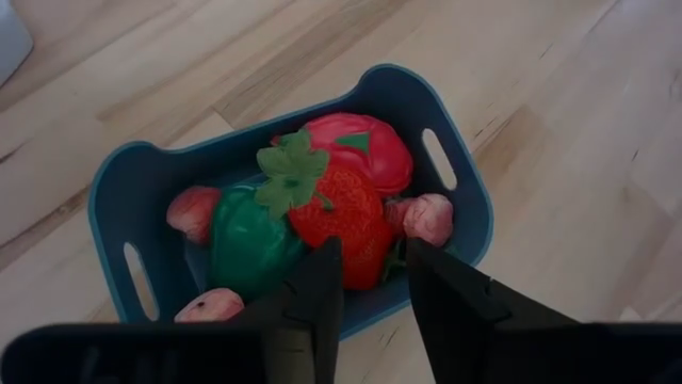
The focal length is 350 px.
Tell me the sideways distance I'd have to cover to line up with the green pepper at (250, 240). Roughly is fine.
Left by 5 cm
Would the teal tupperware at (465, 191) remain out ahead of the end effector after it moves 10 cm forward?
Nope
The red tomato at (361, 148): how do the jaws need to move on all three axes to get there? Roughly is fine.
Left by 0 cm, up by 2 cm, forward by 6 cm
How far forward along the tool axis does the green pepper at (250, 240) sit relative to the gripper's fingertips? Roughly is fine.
Approximately 4 cm
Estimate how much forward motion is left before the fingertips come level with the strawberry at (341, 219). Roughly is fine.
Approximately 4 cm
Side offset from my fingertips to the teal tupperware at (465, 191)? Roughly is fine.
Right by 5 cm
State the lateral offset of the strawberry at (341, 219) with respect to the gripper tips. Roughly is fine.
Left by 1 cm
